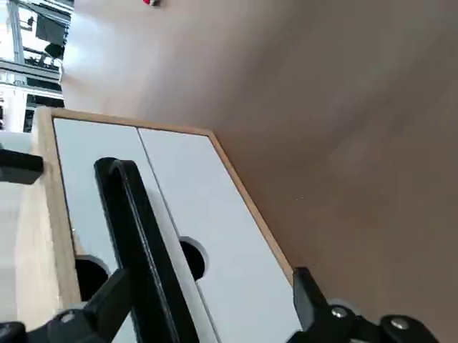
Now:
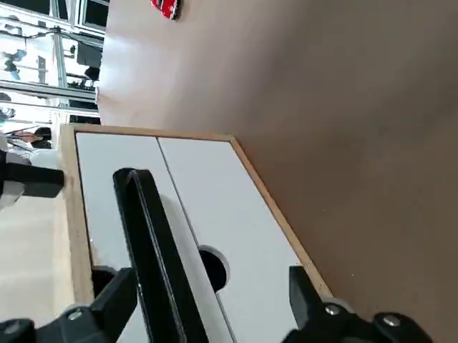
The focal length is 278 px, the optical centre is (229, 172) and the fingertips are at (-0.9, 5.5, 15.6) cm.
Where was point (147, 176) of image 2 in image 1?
[132, 167]
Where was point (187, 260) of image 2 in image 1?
[172, 251]
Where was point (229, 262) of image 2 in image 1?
[208, 255]
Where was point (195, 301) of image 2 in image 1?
[182, 292]
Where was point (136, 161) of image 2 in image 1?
[116, 151]
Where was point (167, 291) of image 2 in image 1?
[154, 280]
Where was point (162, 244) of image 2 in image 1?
[148, 235]
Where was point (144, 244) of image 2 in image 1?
[129, 234]
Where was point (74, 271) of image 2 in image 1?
[57, 262]
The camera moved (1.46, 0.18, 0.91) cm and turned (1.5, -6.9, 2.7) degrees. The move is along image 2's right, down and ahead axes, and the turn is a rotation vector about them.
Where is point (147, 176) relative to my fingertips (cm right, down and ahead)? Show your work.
Same point in image 1: (132, 167)
Lens distortion: small
Without the rotation = (132, 167) rotated by (-1.5, 6.9, -2.7) degrees = (168, 178)
Disparity in x = 168 − 147 = 21 px
Pixels from centre = 168 − 229 = -61 px
Depth = (focal length × move right − pixels from centre × move ahead) / disparity = (278 × 1.46 − (-61) × 0.91) / 21 = (405.88 − (-55.51)) / 21 = 461.39 / 21 = 22.0 cm
Right of the camera = (x − centre x) × depth / focal length = (147 − 229) × 22.0 / 278 = -6.5 cm
Down from the camera = (y − centre y) × depth / focal length = (176 − 172) × 22.0 / 278 = 0.3 cm
Offset = (right, down, depth) − fingertips = (-6.5, 0.3, 22.0) − (-0.9, 5.5, 15.6) = (-5.6, -5.2, 6.4) cm
Between the fingers? no
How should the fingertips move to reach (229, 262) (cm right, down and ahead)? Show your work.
Same point in image 1: (208, 255)
Lens distortion: small
Without the rotation = (208, 255) rotated by (-1.5, 6.9, -2.7) degrees = (246, 263)
Disparity in x = 246 − 229 = 17 px
Pixels from centre = 246 − 229 = 17 px
Depth = (focal length × move right − pixels from centre × move ahead) / disparity = (278 × 1.46 − 17 × 0.91) / 17 = (405.88 − 15.47) / 17 = 390.41 / 17 = 23.0 cm
Right of the camera = (x − centre x) × depth / focal length = (229 − 229) × 23.0 / 278 = 0.0 cm
Down from the camera = (y − centre y) × depth / focal length = (262 − 172) × 23.0 / 278 = 7.4 cm
Offset = (right, down, depth) − fingertips = (0.0, 7.4, 23.0) − (-0.9, 5.5, 15.6) = (0.9, 1.9, 7.4) cm
Between the fingers? no
